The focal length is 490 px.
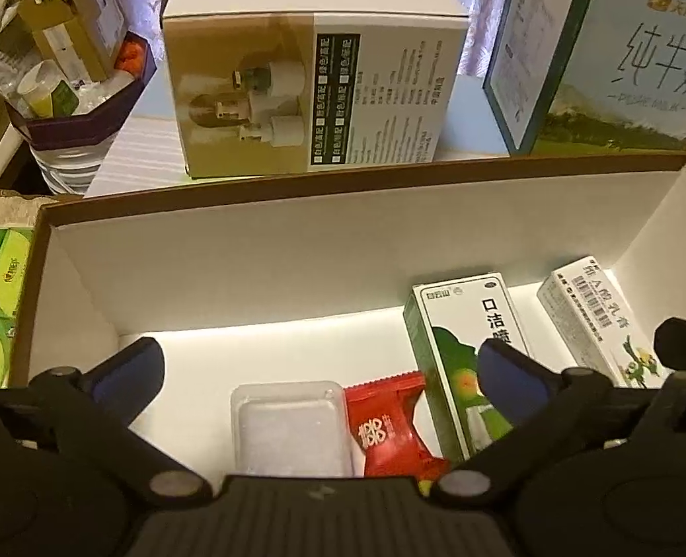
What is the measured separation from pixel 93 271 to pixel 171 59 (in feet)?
0.431

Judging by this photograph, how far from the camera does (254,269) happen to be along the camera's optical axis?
237 mm

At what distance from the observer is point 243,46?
254 millimetres

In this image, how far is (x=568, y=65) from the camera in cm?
27.5

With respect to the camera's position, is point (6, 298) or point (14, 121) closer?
point (6, 298)

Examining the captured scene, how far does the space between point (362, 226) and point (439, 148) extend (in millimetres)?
186

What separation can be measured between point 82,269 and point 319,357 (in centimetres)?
13.7

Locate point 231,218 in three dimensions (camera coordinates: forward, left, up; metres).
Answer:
(0.203, 0.047, 0.025)

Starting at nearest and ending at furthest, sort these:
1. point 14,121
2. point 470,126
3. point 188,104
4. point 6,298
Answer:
point 188,104, point 470,126, point 6,298, point 14,121

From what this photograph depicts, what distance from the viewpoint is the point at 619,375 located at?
0.828ft

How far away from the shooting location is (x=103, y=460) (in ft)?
0.214

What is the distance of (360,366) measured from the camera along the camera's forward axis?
0.909 ft

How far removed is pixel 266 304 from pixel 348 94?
0.458 ft

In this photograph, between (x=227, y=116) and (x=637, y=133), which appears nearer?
(x=227, y=116)

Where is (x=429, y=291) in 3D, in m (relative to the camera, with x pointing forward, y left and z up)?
(0.270, -0.048, -0.008)

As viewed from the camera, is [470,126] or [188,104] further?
[470,126]

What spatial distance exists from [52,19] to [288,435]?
0.751 m

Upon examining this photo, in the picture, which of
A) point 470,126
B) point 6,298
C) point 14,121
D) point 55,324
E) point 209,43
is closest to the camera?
point 55,324

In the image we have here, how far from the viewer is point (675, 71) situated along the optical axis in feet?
0.896

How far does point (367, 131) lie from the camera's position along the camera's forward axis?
0.323 meters

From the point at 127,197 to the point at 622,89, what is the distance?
1.052 ft

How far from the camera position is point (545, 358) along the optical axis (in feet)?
0.940

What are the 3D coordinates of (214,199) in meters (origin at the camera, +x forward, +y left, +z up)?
(0.193, 0.052, 0.032)
